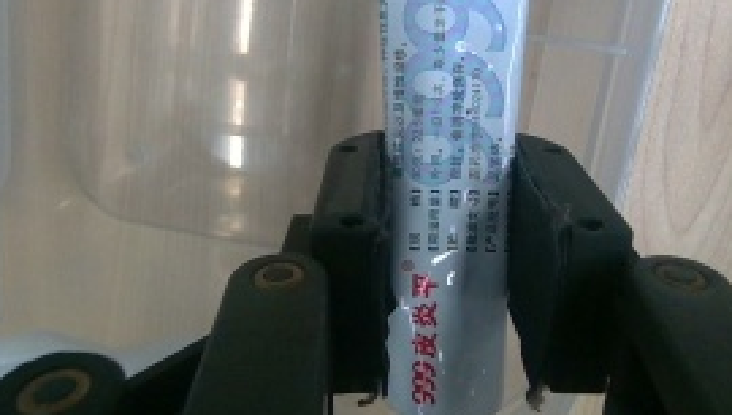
Let me check the distance from pixel x=695, y=172 to the silver ointment tube at x=443, y=112.
[A] 29.7 centimeters
[B] 57.2 centimeters
[C] 15.4 centimeters
Answer: C
Distance from camera to pixel x=708, y=1: does it exceed 10 centimeters?
[A] Yes
[B] No
Answer: A
Tell me which of pixel x=256, y=25 and the silver ointment tube at x=443, y=112 is more distant from the lens.
[A] pixel x=256, y=25
[B] the silver ointment tube at x=443, y=112
Answer: A
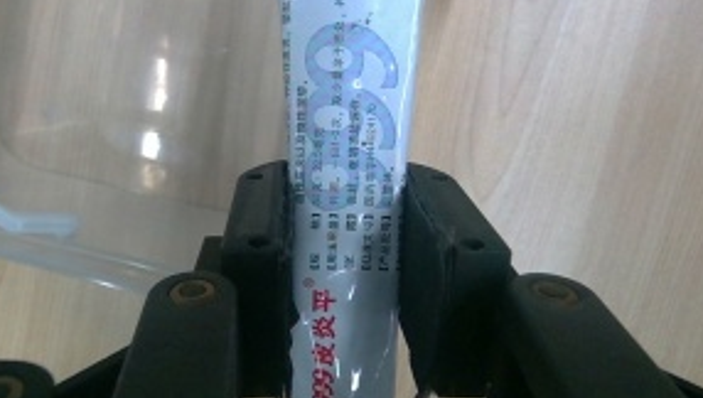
Let me check the distance from the white ointment tube at x=350, y=131 to pixel x=124, y=288.
[A] 20.9 centimeters
[B] 34.9 centimeters
Answer: A
Distance from camera to the white ointment tube at x=350, y=131: does it exceed 5.3 centimeters?
[A] No
[B] Yes
Answer: B
Tell me which of pixel x=99, y=335 and pixel x=502, y=278 is more distant from the lens.
[A] pixel x=99, y=335
[B] pixel x=502, y=278
Answer: A
